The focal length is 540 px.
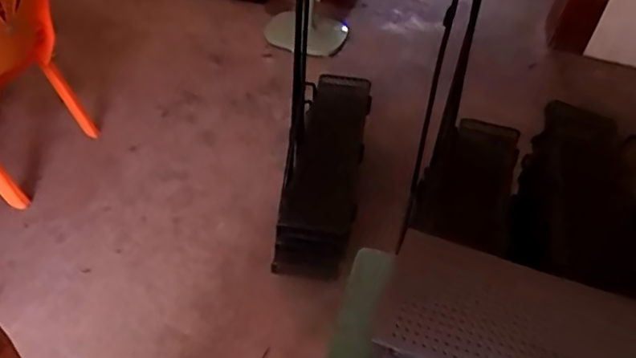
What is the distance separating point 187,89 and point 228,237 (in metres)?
0.599

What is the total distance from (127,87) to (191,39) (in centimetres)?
28.8

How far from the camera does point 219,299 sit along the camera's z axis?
1.166m

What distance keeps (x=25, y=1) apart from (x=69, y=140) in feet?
1.303

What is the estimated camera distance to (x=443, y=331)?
18.66 inches

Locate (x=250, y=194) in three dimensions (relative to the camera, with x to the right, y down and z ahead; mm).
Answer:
(-174, 41, 1403)

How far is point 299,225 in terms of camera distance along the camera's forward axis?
113.7cm

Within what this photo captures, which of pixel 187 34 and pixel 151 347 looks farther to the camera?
pixel 187 34

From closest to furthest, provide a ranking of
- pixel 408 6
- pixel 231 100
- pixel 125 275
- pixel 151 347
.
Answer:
pixel 151 347 < pixel 125 275 < pixel 231 100 < pixel 408 6

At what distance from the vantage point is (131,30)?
179.7 centimetres

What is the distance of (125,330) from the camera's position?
42.70 inches

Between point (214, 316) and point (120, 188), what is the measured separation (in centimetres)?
44.6

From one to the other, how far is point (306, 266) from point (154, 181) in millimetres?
503

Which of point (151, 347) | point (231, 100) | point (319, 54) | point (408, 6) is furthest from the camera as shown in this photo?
point (408, 6)

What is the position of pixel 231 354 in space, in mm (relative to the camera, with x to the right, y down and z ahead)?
(-174, 353, 1089)

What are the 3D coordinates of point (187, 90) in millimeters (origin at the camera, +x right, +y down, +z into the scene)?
(-406, -276, 1686)

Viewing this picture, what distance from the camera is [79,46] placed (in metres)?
1.677

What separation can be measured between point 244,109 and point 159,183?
0.397 m

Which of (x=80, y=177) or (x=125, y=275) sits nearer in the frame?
(x=125, y=275)

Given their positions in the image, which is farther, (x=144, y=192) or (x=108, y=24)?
(x=108, y=24)

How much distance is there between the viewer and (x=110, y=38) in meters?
1.743

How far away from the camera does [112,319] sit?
1.100 m

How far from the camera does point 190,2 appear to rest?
1885 millimetres
